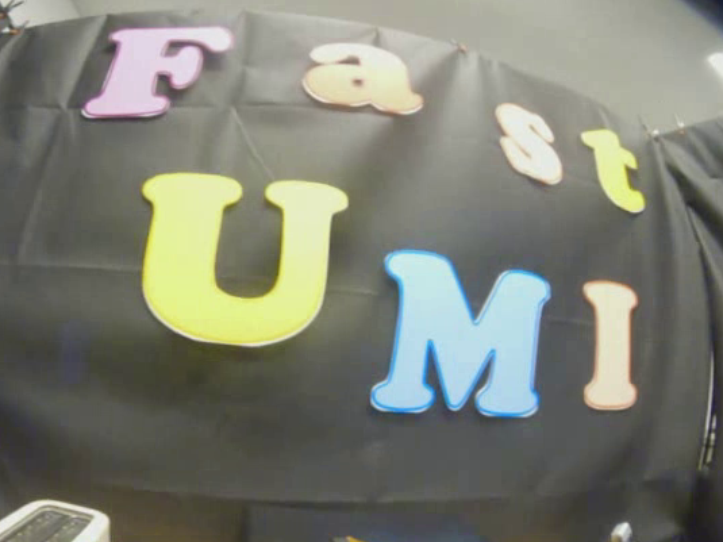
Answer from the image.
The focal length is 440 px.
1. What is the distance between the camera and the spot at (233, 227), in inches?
29.3 in.
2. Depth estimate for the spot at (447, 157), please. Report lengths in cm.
88.8 cm.
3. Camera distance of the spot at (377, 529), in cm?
49.6 cm.
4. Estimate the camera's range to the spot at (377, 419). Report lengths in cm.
72.4 cm.
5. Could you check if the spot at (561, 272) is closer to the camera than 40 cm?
No.
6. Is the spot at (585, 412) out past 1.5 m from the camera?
No.
